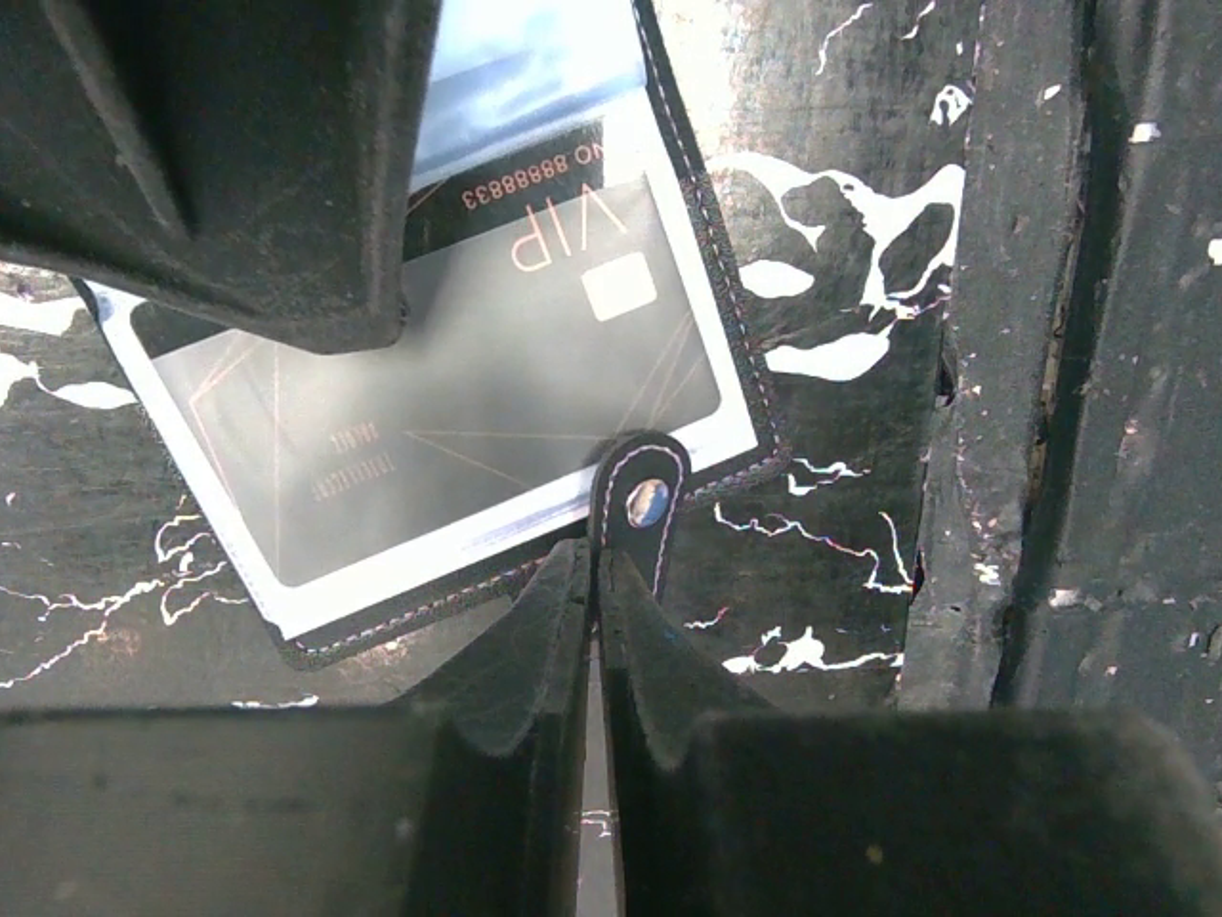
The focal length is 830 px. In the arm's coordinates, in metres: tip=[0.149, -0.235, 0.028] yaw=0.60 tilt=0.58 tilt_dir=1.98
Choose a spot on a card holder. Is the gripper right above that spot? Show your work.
Card holder: pixel (461, 383)
Spot straight below the gripper: (582, 536)
Gap right in the picture ≈ -0.022 m
Gap up in the picture ≈ 0.034 m
Picture right, in the arm's axes = (cos(yaw), sin(yaw)) = (cos(0.60), sin(0.60)) = (0.825, 0.565)
Picture up, in the arm's axes = (-sin(yaw), cos(yaw)) = (-0.565, 0.825)
Move = gap right * picture right + gap up * picture up = -0.022 * (0.825, 0.565) + 0.034 * (-0.565, 0.825) = (-0.037, 0.016) m
Target = tip + move = (0.149, -0.235) + (-0.037, 0.016) = (0.112, -0.219) m
Length of the move = sqrt((-0.037)^2 + 0.016^2) = 0.040 m
Lined up (within 0.02 m)? 0.040 >= 0.02, so no
